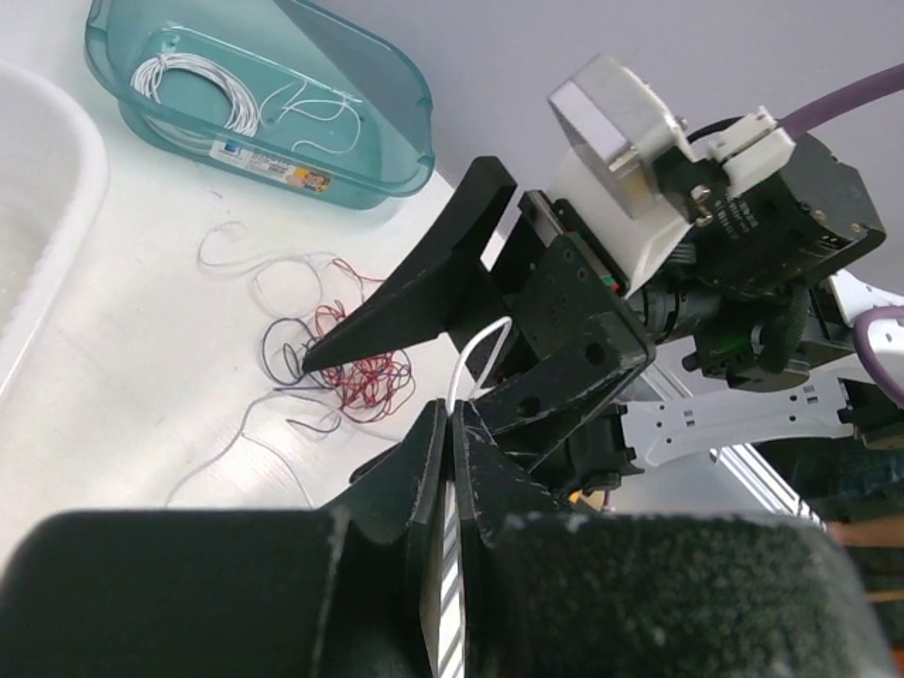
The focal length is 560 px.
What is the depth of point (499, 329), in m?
0.262
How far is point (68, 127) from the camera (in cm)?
39.6
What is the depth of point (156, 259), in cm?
53.7
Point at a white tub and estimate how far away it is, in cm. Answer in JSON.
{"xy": [54, 170], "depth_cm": 42.3}
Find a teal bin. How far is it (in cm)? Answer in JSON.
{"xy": [343, 105], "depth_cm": 74.5}
